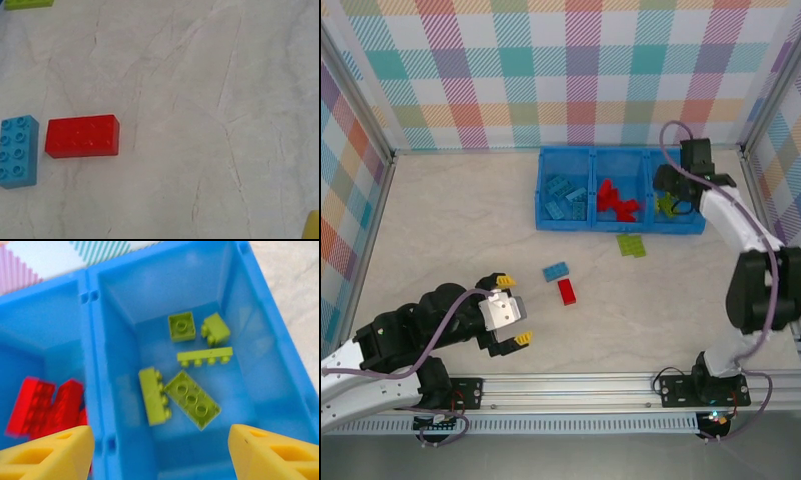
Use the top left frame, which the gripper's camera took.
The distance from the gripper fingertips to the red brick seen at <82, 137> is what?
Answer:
9.6 in
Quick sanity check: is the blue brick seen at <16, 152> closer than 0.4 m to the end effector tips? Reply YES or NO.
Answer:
YES
